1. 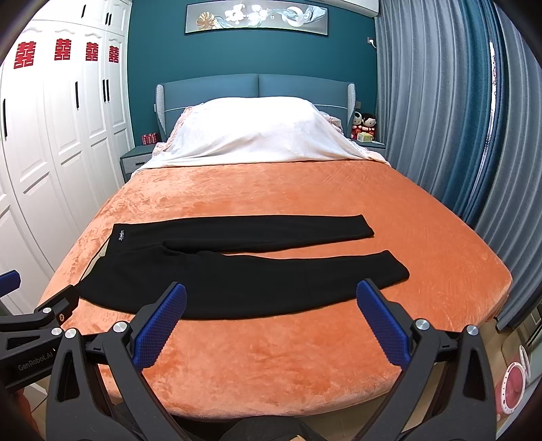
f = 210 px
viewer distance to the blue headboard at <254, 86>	1.65 m
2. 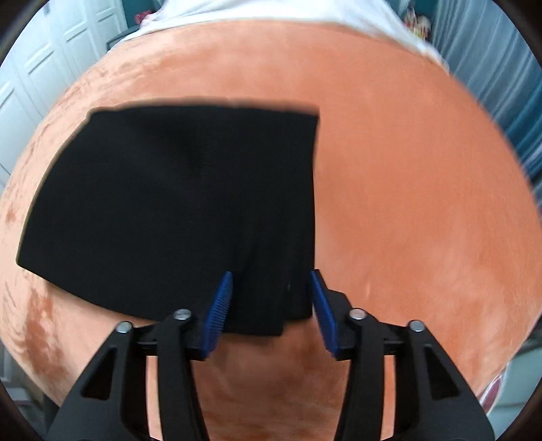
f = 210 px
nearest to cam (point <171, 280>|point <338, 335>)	point <338, 335>
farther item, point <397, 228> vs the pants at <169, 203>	point <397, 228>
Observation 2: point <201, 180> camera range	0.15 m
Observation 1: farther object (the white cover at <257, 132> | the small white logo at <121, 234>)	the white cover
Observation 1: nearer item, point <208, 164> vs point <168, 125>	point <208, 164>
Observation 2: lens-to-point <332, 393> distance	0.11 m
